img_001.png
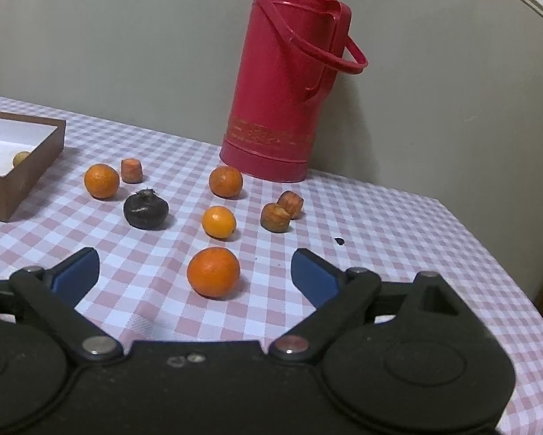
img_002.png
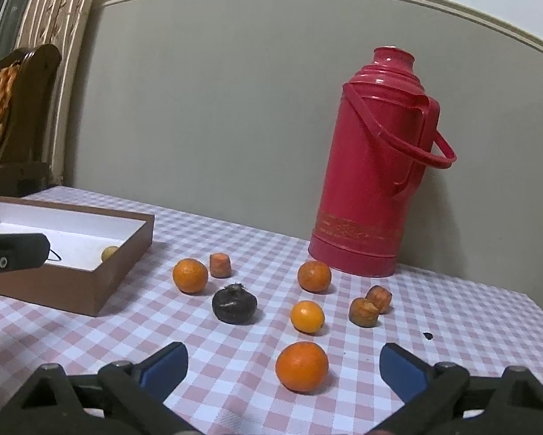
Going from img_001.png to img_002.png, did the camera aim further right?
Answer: no
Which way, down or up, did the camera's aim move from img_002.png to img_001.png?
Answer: down
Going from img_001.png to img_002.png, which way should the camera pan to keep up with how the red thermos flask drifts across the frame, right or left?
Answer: right
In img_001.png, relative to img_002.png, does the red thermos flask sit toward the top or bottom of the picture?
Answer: top
